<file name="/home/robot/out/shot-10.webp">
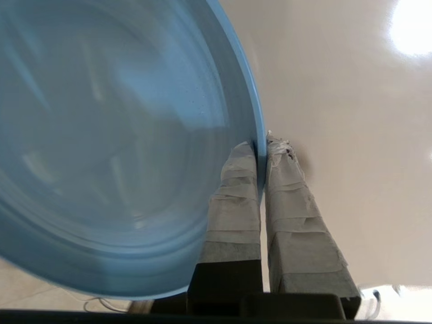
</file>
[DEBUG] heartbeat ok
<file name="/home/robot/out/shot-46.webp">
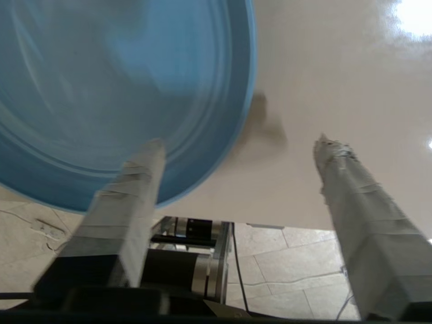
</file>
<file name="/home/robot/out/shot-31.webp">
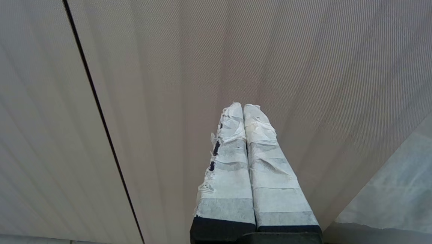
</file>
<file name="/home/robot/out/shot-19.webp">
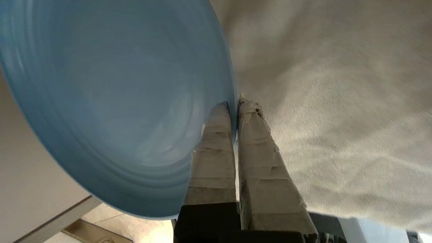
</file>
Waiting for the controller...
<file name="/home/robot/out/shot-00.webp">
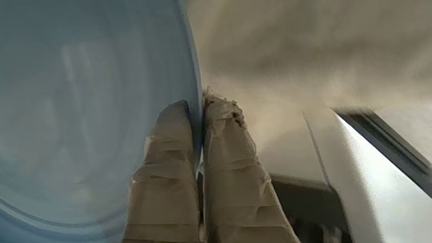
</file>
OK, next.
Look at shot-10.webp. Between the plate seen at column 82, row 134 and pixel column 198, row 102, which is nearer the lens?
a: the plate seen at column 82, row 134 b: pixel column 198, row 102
b
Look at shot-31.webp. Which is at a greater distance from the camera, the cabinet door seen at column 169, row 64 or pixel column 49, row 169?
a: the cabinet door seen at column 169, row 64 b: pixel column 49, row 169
b
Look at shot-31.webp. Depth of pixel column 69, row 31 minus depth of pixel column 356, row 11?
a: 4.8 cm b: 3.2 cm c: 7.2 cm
b
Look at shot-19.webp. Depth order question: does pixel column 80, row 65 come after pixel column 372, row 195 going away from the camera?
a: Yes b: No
a
